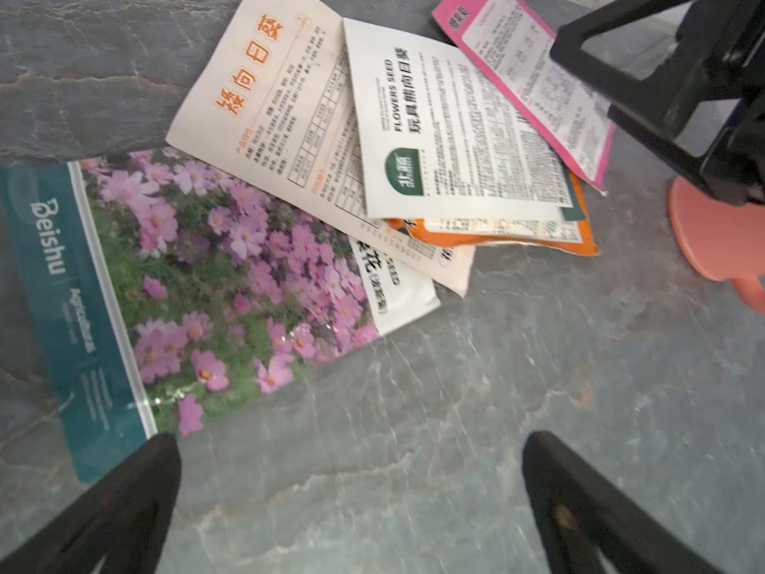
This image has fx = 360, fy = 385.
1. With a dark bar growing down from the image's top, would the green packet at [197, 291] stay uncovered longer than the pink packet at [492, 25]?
yes
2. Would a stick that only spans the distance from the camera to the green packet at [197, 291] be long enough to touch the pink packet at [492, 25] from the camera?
no
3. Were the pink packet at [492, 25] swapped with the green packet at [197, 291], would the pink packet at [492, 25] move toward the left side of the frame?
yes
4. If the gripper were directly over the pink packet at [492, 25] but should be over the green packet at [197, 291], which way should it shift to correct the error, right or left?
left
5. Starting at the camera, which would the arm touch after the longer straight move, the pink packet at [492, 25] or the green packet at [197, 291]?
the pink packet
